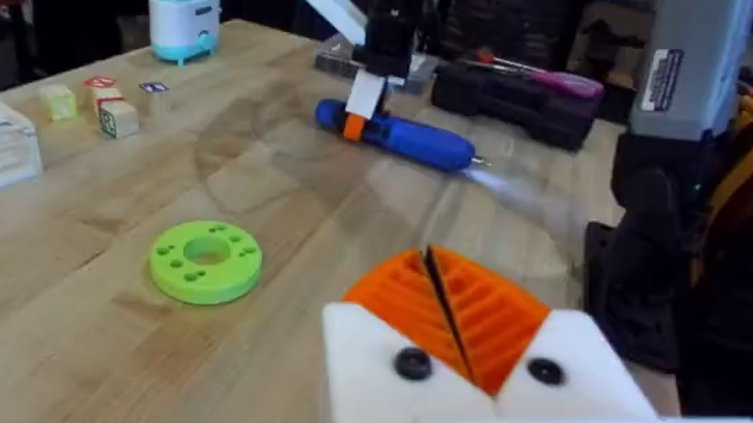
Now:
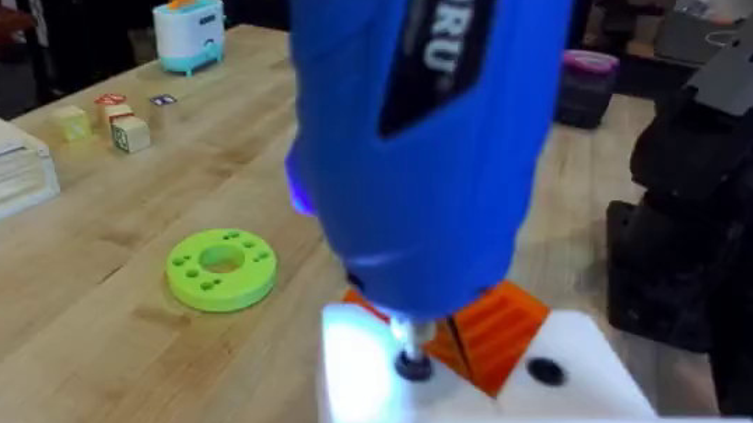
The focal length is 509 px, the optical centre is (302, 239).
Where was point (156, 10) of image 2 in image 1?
out of view
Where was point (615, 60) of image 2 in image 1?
[598, 86]
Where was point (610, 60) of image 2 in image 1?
[594, 86]
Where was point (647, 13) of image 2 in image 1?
[628, 44]
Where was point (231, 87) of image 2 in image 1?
[223, 80]
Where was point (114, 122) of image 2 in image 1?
[102, 105]
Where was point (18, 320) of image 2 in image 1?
out of view
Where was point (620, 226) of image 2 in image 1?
[598, 246]
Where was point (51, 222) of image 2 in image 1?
[31, 201]
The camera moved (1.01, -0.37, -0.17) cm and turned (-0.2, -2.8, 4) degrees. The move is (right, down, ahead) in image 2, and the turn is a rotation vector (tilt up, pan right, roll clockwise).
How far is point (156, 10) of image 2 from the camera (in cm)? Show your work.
Match in image 1: out of view, so can't triangulate
Depth ≈ 75.6 cm
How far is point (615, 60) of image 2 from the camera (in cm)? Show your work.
Match in image 1: (598, 86)
Lens distortion: small
Corrected for the turn = (598, 86) rotated by (0.2, 2.8, -4) degrees = (621, 58)
Disparity in x = 621 − 615 = 6 px, too small to triangulate
Depth ≈ 71.6 cm
